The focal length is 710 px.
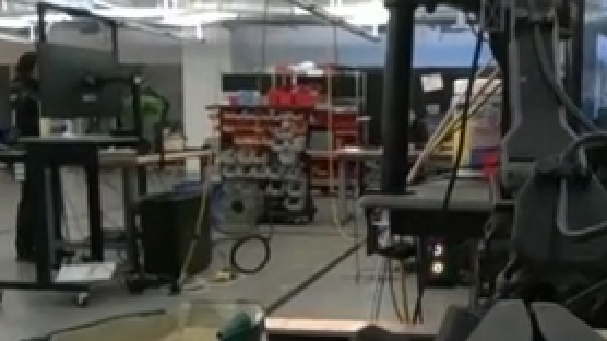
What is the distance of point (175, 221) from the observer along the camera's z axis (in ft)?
13.192

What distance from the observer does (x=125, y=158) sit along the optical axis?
4.164 m

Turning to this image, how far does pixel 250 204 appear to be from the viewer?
15.844 feet

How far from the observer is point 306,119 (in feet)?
16.102

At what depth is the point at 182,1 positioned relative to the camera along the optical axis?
5231mm

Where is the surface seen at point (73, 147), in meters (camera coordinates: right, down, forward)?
(-1.147, -0.110, 4.007)

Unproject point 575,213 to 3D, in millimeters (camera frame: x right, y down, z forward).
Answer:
(162, 25, 402)

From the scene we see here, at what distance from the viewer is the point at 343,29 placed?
5024 millimetres

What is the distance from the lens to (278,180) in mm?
4895

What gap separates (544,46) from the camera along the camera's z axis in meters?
0.539

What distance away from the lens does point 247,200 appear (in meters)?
4.838
